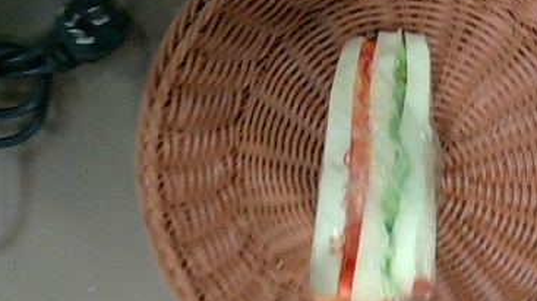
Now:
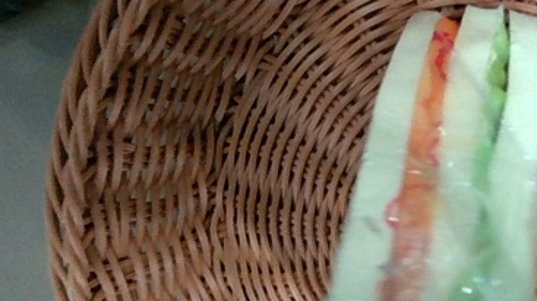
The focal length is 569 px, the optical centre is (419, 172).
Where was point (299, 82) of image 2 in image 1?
[283, 86]
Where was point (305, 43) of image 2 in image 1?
[284, 60]
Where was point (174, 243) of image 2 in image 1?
[213, 193]
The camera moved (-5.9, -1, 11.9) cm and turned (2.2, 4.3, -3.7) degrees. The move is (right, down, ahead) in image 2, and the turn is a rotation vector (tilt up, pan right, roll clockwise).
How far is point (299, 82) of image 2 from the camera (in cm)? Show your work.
In image 1: (283, 86)
Lens distortion: small
Without the rotation = (283, 86) rotated by (-2.2, -4.3, 3.7) degrees = (243, 97)
Disparity in x = 243 - 299 = -56 px
Pixels from centre = 243 - 419 = -176 px
Depth = (focal length * move right - pixels from centre * move ahead) / disparity = (569 * (-5.9) - (-176) * 11.9) / (-56) = (-3357.1 - (-2094.4)) / (-56) = -1262.7 / (-56) = 22.5 cm
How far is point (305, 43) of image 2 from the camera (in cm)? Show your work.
In image 1: (284, 60)
Lens distortion: small
Without the rotation = (284, 60) rotated by (-2.2, -4.3, 3.7) degrees = (246, 71)
Disparity in x = 246 - 305 = -59 px
Pixels from centre = 246 - 419 = -173 px
Depth = (focal length * move right - pixels from centre * move ahead) / disparity = (569 * (-5.9) - (-173) * 11.9) / (-59) = (-3357.1 - (-2058.7)) / (-59) = -1298.4 / (-59) = 22.0 cm
